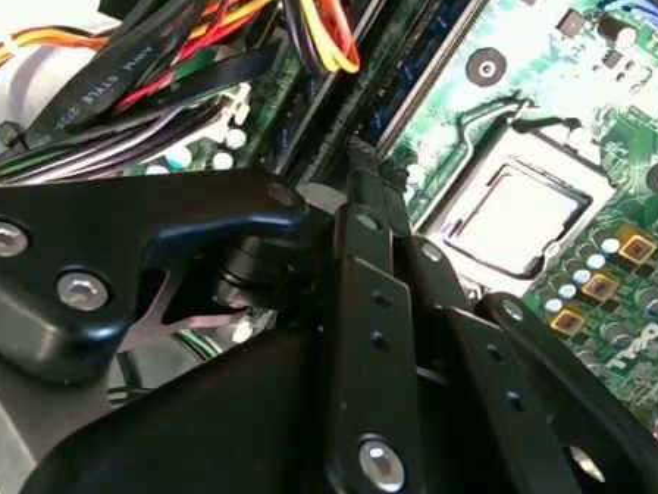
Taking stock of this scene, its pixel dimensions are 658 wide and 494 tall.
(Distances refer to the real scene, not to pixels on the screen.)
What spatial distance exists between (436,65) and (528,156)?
0.144 ft

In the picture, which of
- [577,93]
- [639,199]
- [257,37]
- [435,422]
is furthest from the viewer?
[639,199]

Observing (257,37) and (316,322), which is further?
(257,37)

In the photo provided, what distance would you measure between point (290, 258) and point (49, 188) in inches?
1.80

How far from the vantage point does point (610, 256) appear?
0.21m

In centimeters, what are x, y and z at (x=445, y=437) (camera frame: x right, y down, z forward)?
(1.6, 2.6, 8.2)

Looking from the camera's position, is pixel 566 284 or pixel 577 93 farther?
pixel 566 284

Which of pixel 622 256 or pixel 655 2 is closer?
pixel 655 2

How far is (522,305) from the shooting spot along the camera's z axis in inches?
4.99

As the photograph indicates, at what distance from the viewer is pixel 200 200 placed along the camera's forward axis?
0.325 ft

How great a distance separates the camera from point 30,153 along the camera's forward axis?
0.376 ft

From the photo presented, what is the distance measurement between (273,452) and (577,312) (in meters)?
0.18

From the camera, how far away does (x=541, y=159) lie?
0.18 m

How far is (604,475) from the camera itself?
97 mm

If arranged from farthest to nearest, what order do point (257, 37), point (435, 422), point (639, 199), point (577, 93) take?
point (639, 199) > point (577, 93) > point (257, 37) > point (435, 422)

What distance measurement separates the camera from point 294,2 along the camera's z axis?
99 mm

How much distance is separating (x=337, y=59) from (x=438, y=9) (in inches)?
2.49

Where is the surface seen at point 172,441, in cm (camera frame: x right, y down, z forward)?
(-1.7, 2.1, 6.2)

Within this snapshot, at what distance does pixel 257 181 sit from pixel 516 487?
70 millimetres

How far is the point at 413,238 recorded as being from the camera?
131 millimetres

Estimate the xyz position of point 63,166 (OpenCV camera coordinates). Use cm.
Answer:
(-5.3, -1.6, 11.5)

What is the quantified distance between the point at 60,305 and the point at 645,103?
0.578 feet

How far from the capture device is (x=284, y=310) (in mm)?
112
